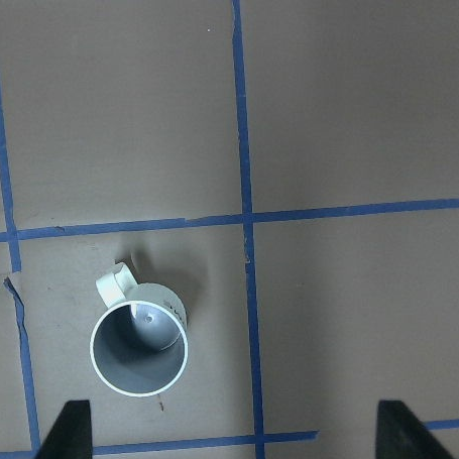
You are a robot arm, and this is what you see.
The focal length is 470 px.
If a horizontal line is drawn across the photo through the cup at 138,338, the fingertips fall below it.
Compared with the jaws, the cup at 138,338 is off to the left.
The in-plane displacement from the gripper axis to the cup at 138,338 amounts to 2.8 in to the left and 2.9 in down.
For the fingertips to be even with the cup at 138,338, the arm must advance 12.5 in.
